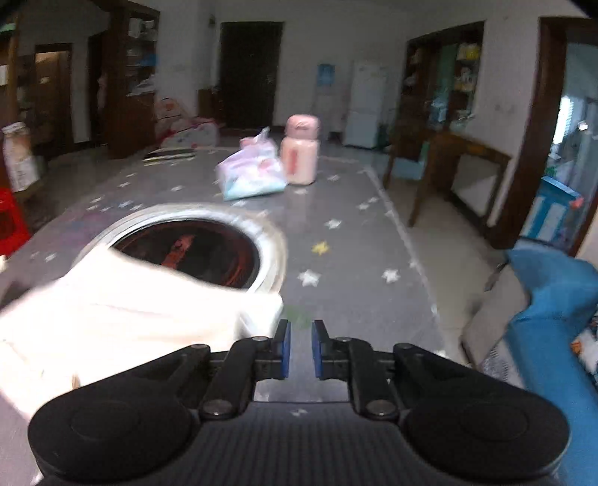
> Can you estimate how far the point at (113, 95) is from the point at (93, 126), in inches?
Somewhere around 42.3 in.
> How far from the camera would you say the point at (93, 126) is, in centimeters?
That's 311.3 cm.
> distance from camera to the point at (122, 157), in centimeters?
It's roughly 295.3 cm from the lens.
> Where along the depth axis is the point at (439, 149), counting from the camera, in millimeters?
The camera is 1693 mm from the point at (439, 149).
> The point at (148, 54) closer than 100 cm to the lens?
no
